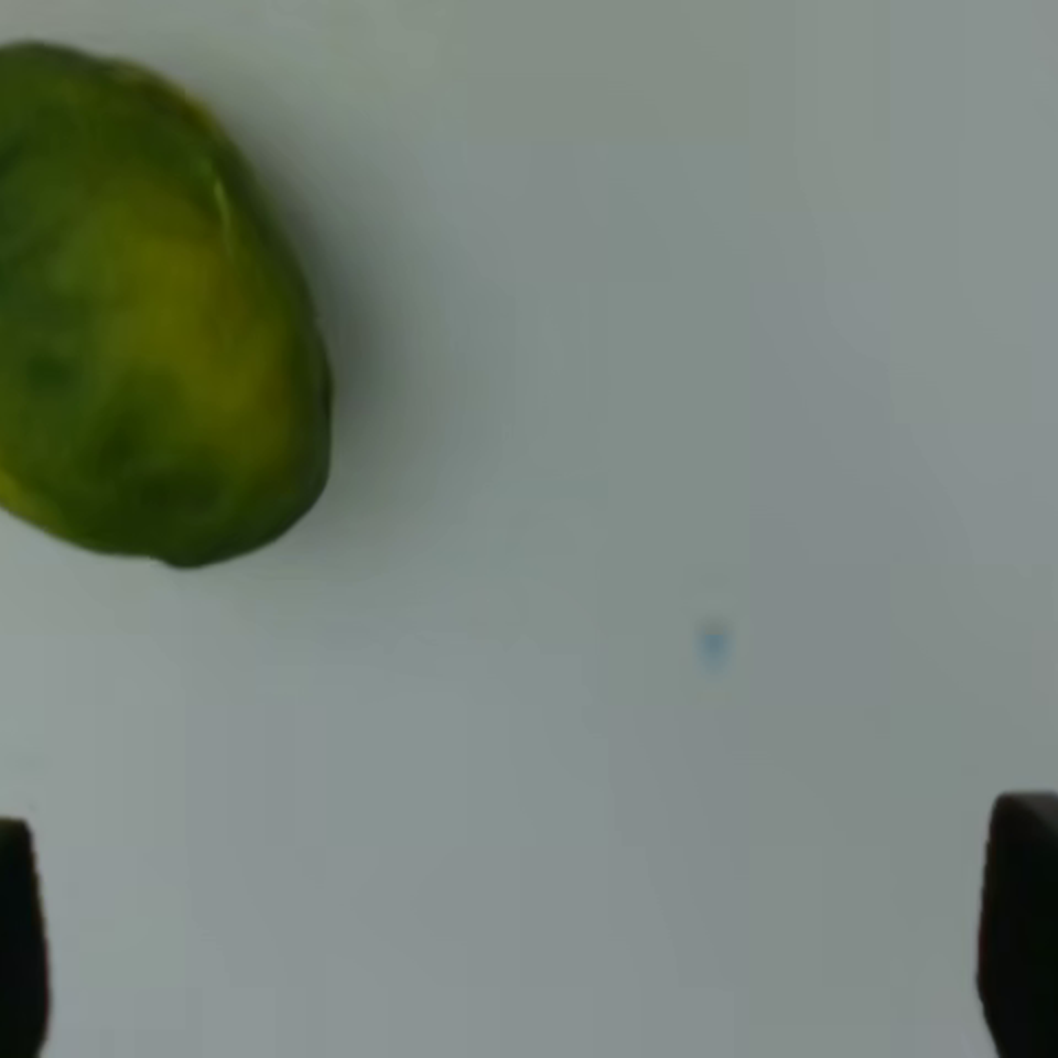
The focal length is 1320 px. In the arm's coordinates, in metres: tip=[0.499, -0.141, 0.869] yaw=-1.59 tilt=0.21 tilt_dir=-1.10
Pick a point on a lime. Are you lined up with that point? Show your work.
Lime: at (82, 309)
Going straight down, the gripper lands at: (353, 498)
Error right in the image ≈ -0.041 m
Error up in the image ≈ 0.043 m
Image right, in the arm's axes = (cos(yaw), sin(yaw)) = (cos(-1.59), sin(-1.59)) = (-0.019, -1.000)
Image up, in the arm's axes = (-sin(yaw), cos(yaw)) = (1.000, -0.019)
Move = error right · image right + error up · image up = -0.041 · (-0.019, -1.000) + 0.043 · (1.000, -0.019) = (0.044, 0.040) m
New position = tip + move = (0.499, -0.141) + (0.044, 0.040) = (0.543, -0.101) m
Length of the move = √(0.044² + 0.040²) = 0.059 m
Lined up (within 0.02 m)? 0.059 ≥ 0.02, so no
